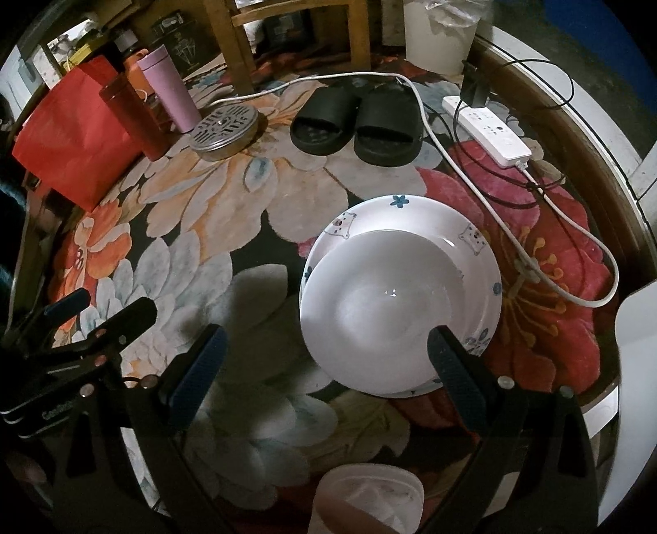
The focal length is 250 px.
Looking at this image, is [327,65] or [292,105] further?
[327,65]

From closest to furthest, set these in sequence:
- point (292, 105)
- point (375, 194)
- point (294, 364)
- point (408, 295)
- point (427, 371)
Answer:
point (427, 371) → point (408, 295) → point (294, 364) → point (375, 194) → point (292, 105)

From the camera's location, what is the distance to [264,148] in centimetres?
38.6

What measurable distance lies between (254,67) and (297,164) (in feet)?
1.537

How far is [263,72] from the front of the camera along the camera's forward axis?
0.528 meters

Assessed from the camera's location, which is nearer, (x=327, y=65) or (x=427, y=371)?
(x=427, y=371)

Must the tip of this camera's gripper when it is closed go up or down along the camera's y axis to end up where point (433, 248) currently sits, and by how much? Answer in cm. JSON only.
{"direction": "up", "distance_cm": 4.6}

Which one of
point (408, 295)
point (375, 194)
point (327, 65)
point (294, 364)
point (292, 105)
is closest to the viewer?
point (408, 295)

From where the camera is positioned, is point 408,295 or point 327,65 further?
point 327,65

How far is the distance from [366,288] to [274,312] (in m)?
0.130

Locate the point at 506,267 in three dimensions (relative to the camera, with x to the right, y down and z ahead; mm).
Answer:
(229, 7, 258)

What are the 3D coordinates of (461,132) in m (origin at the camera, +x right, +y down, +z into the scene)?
(0.242, -0.228, 0.357)

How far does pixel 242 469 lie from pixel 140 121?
1.978 feet

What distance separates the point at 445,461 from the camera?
0.178m

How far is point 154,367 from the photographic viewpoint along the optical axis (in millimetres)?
262

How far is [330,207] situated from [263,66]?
56.4 centimetres

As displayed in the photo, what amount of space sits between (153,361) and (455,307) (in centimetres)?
35.6

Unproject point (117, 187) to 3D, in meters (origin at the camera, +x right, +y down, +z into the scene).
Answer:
(-0.491, -0.176, 0.431)

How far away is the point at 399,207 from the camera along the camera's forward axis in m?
0.249

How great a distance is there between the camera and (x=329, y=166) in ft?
1.152

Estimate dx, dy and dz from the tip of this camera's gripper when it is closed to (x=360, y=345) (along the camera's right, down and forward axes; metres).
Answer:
(0.024, 0.021, 0.038)

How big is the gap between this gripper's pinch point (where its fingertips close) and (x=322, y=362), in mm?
38

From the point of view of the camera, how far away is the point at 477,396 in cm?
6.5

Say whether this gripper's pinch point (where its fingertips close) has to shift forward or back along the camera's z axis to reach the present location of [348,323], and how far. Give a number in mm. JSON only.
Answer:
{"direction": "forward", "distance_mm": 48}

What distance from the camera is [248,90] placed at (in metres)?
0.456

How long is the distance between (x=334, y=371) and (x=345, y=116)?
0.348 metres

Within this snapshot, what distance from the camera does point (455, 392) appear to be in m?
0.079
